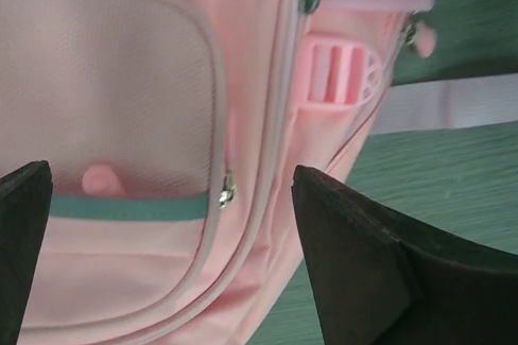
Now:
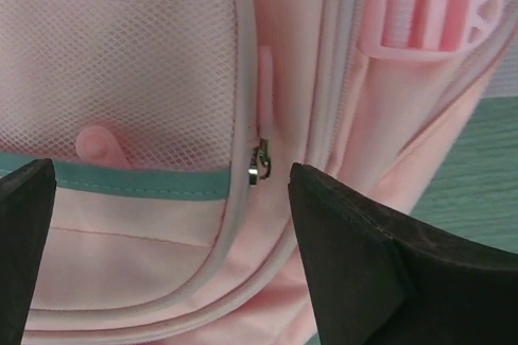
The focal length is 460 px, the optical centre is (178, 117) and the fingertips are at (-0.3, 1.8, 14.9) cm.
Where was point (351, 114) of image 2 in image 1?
[286, 149]
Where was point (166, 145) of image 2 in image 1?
[157, 178]
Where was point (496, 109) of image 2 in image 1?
[375, 143]
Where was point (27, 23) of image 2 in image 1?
[34, 81]
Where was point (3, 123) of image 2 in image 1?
[9, 165]
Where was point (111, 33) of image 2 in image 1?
[109, 89]
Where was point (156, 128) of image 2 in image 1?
[148, 165]
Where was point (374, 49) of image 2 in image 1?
[302, 103]
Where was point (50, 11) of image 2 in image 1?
[55, 71]
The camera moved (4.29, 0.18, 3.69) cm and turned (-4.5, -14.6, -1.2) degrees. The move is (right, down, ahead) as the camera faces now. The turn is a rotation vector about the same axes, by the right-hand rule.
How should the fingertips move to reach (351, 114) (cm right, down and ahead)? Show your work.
Same point in image 1: (286, 149)
Lens distortion: small
Corrected for the turn = (286, 149) rotated by (4.5, 14.6, 1.2) degrees = (420, 118)
Parallax in x = 420 - 351 = 69 px
Pixels from centre = 420 - 178 = 242 px
Depth = (focal length · move right - pixels from centre · move ahead) / parallax = (460 · 4.29 - 242 · 3.69) / 69 = (1973.4 - 892.98) / 69 = 1080.42 / 69 = 15.7 cm
Right of the camera = (x - centre x) · depth / focal length = (351 - 178) · 15.7 / 460 = 5.9 cm
Down from the camera = (y - centre y) · depth / focal length = (114 - 117) · 15.7 / 460 = -0.1 cm
Offset = (right, down, depth) - fingertips = (5.9, -0.1, 15.7) - (-0.3, 1.8, 14.9) = (6.2, -1.9, 0.8) cm
Between the fingers? no
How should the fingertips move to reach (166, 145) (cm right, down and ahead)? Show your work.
Same point in image 1: (157, 178)
Lens distortion: small
Corrected for the turn = (157, 178) rotated by (4.5, 14.6, 1.2) degrees = (275, 143)
Parallax in x = 275 - 166 = 109 px
Pixels from centre = 275 - 178 = 97 px
Depth = (focal length · move right - pixels from centre · move ahead) / parallax = (460 · 4.29 - 97 · 3.69) / 109 = (1973.4 - 357.93) / 109 = 1615.47 / 109 = 14.8 cm
Right of the camera = (x - centre x) · depth / focal length = (166 - 178) · 14.8 / 460 = -0.4 cm
Down from the camera = (y - centre y) · depth / focal length = (145 - 117) · 14.8 / 460 = 0.9 cm
Offset = (right, down, depth) - fingertips = (-0.4, 0.9, 14.8) - (-0.3, 1.8, 14.9) = (-0.1, -0.9, -0.1) cm
Between the fingers? maybe
